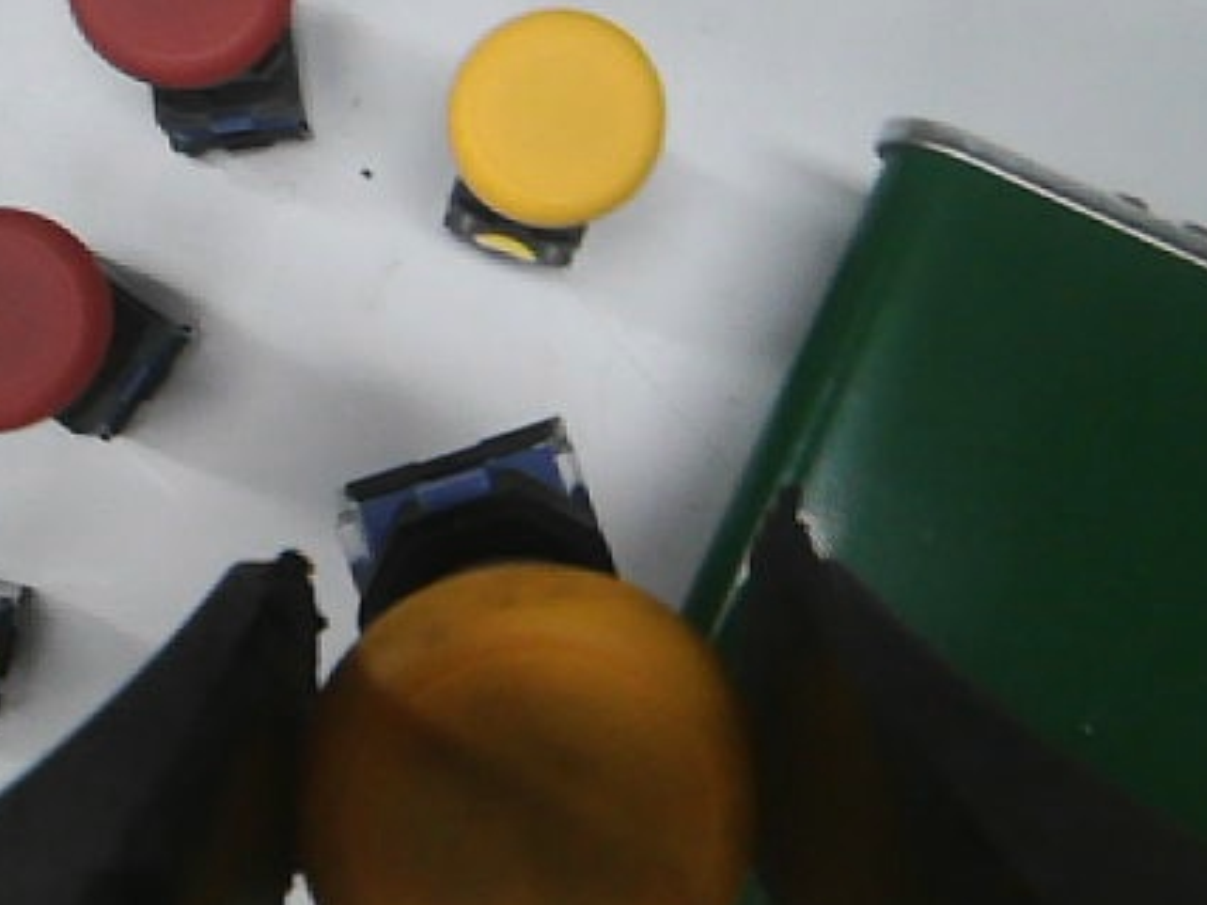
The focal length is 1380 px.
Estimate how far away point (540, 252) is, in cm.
27.5
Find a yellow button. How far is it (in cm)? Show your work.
Location: (556, 111)
Edge pixels: (556, 9), (556, 226)
Span in pixels = 226 - 9 = 217 px
Physical span ≈ 3.7 cm
Depth = focal length · physical span / span in pixels = 1380 · 3.7 / 217 = 23.5 cm
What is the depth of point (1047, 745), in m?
0.09
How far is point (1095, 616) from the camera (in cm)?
24.6
